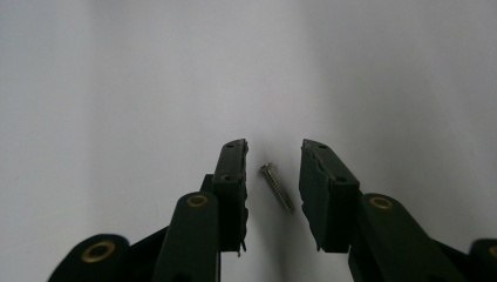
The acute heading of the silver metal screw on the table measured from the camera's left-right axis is 62°.
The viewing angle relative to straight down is 17°.
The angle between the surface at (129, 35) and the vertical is 90°.
